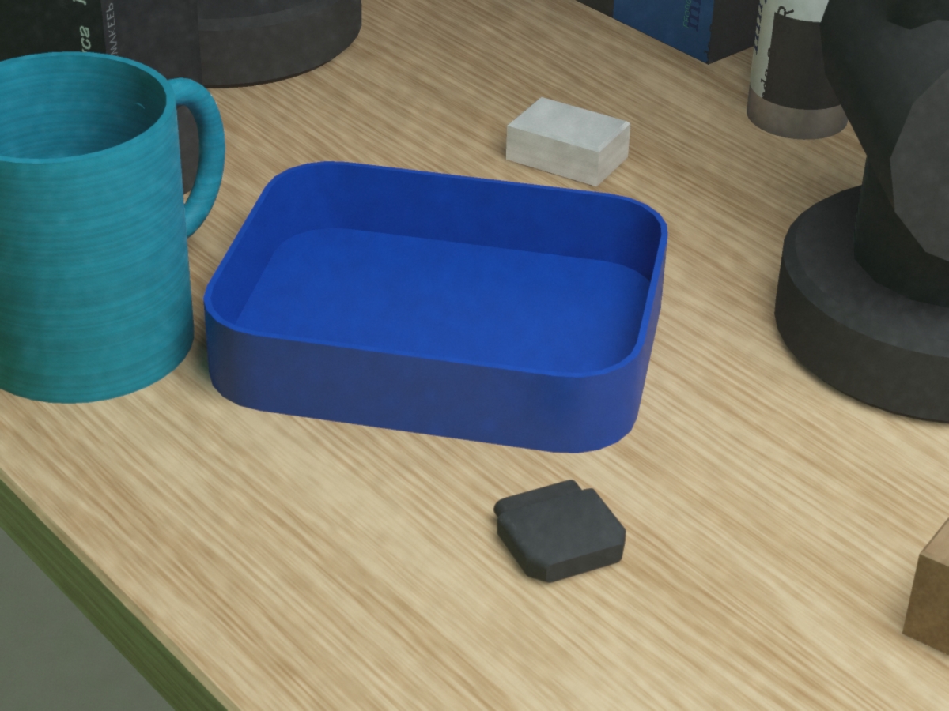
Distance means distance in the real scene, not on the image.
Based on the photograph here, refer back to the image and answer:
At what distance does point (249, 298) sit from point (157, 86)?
3.78 inches

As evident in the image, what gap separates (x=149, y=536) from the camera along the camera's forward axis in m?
0.598

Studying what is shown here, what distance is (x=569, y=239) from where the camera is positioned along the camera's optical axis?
2.398ft

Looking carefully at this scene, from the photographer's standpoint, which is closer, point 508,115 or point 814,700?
point 814,700

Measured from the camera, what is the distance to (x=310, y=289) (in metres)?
0.712

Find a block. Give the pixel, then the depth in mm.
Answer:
(568,141), 780 mm

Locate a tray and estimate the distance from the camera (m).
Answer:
(440, 300), 0.708 m

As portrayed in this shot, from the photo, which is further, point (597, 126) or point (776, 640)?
point (597, 126)

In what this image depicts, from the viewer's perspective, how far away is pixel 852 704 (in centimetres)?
54.4

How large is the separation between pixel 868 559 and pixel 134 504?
241 millimetres

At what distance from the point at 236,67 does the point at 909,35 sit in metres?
0.346

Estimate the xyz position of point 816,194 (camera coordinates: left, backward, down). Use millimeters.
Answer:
(-146, -785, -68)

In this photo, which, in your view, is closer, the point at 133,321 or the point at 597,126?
the point at 133,321

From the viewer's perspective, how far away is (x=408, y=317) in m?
0.698

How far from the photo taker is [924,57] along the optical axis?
0.594 meters

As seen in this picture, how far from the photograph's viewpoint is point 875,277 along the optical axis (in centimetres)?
66.5

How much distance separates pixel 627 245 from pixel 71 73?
22.2cm

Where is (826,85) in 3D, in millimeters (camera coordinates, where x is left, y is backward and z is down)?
(-154, -810, -119)

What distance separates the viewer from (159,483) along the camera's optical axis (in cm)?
62.0
